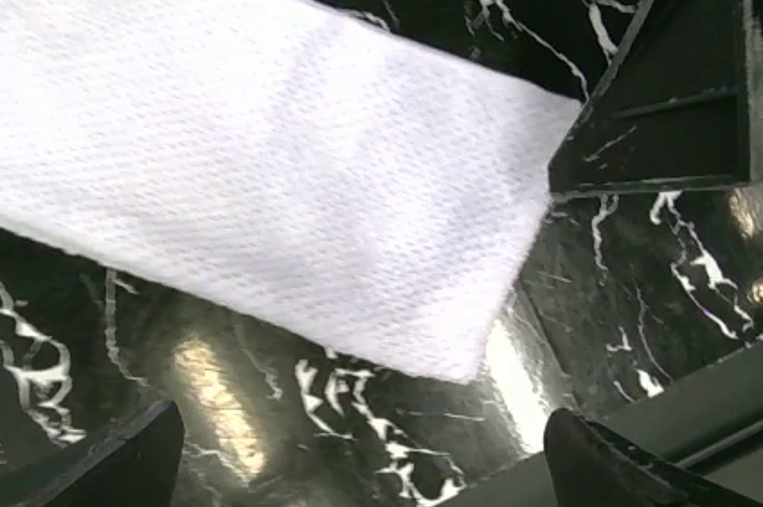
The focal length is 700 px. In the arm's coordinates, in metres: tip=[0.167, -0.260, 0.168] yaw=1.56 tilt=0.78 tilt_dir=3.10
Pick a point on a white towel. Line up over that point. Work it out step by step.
White towel: pixel (141, 108)
Where the gripper would land: (358, 354)
Gap right in the image ≈ -0.088 m
Gap up in the image ≈ 0.098 m
Image right, in the arm's axes = (cos(yaw), sin(yaw)) = (cos(1.56), sin(1.56)) = (0.011, 1.000)
Image up, in the arm's axes = (-sin(yaw), cos(yaw)) = (-1.000, 0.011)
Move = gap right × image right + gap up × image up = -0.088 × (0.011, 1.000) + 0.098 × (-1.000, 0.011) = (-0.099, -0.087) m
Target = tip + move = (0.167, -0.260) + (-0.099, -0.087) = (0.068, -0.347) m
Distance to move = √((-0.099)² + (-0.087)²) = 0.132 m
Already lined up (within 0.02 m)? 0.132 ≥ 0.02, so no
